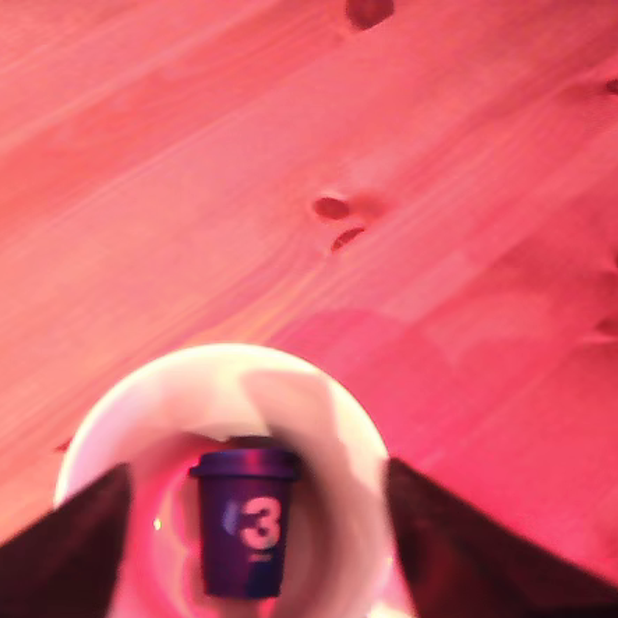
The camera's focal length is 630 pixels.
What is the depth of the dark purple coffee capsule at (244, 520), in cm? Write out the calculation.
Actual span ≈ 4.3 cm
Edges: (244, 449), (244, 599)
Apparent span = 599 - 449 = 150 px
Distance = focal length * actual span / apparent span = 630 * 4.3 / 150 = 18.1 cm
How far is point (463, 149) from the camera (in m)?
0.294
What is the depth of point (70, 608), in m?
0.099
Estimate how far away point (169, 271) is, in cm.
26.8
